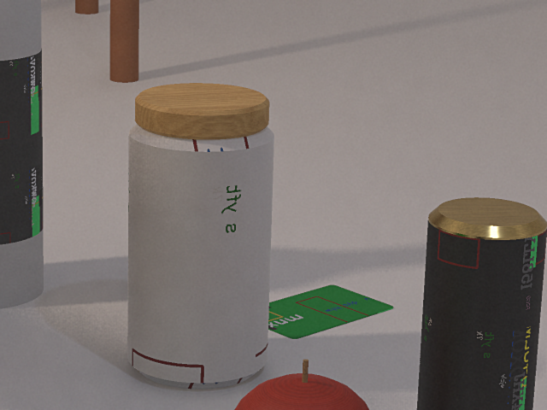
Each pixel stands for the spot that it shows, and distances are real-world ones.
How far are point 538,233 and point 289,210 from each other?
49.1cm

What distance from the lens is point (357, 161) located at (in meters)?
1.35

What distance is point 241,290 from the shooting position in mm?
870

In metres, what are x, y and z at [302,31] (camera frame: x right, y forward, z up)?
(0.034, 1.904, 0.198)

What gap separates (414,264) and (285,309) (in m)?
0.13

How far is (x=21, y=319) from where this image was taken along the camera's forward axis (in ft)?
3.21

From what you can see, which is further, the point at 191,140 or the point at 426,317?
the point at 191,140

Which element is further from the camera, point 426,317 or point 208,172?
point 208,172

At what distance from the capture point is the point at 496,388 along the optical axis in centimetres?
74.1

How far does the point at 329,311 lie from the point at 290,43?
863 mm

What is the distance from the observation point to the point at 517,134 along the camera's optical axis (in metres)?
1.46

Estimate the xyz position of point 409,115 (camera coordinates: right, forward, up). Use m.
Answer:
(0.124, 1.512, 0.081)

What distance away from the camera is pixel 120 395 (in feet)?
2.87

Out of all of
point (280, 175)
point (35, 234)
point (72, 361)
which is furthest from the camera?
point (280, 175)

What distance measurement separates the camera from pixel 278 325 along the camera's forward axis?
3.206 feet

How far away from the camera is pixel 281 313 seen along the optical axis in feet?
3.27

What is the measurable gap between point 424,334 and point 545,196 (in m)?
0.53

